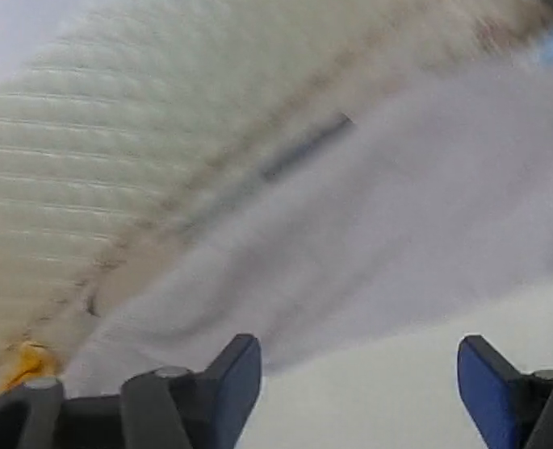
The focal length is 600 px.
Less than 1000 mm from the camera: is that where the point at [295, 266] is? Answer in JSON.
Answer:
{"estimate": true}
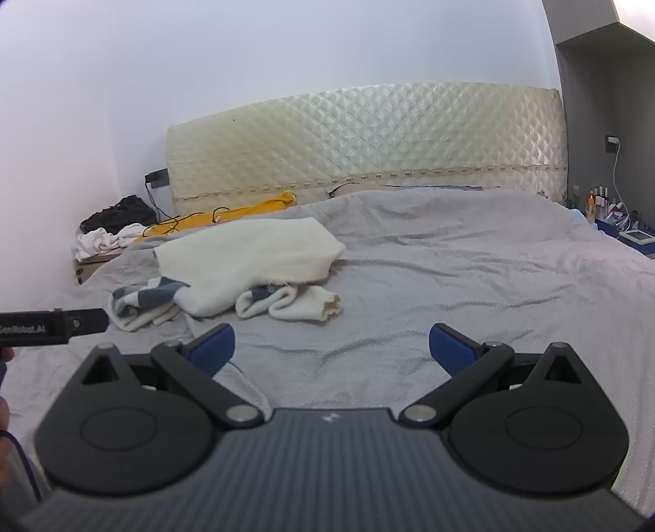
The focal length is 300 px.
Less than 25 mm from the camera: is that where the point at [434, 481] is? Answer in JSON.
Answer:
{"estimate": false}
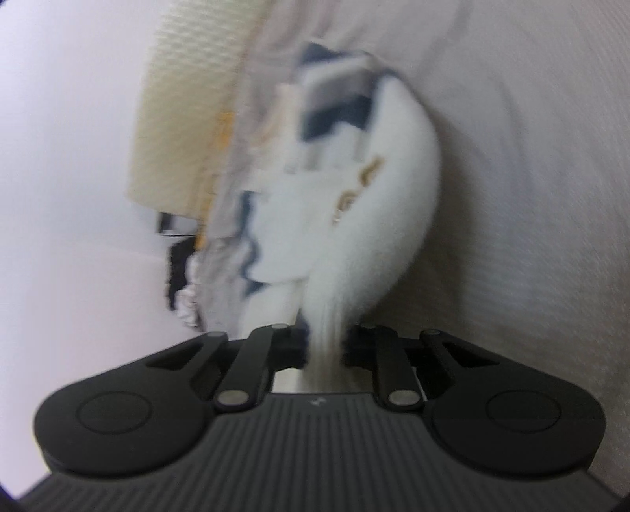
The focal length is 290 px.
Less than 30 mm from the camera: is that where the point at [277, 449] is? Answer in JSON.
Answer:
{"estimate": false}
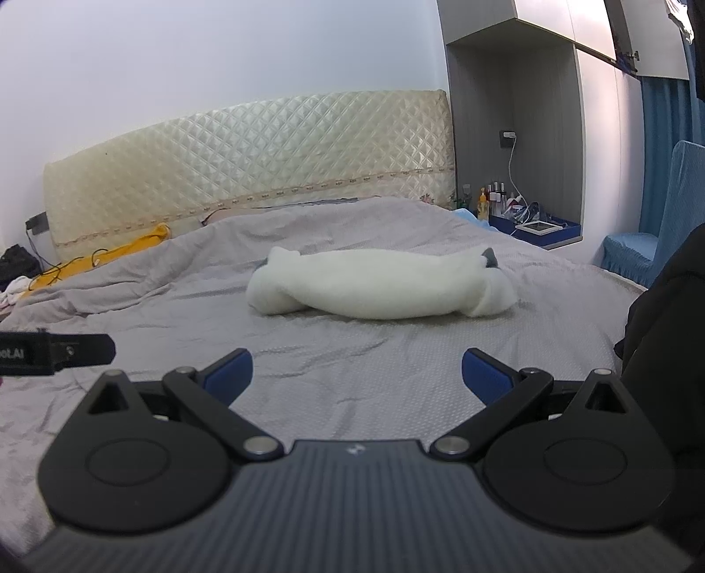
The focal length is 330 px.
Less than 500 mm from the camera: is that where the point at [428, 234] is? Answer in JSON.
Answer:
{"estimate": false}
